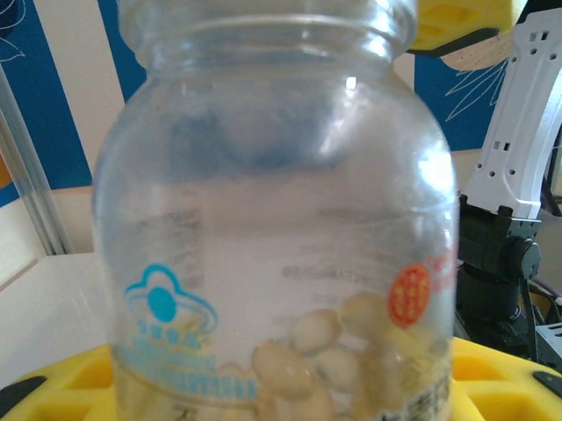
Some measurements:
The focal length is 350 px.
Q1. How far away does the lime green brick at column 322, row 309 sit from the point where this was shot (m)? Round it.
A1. Not in frame.

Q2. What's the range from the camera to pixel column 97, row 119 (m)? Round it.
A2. 0.67

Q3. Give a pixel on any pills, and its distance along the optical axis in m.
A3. column 307, row 355, 0.05 m

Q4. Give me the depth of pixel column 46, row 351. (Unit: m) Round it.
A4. 0.46

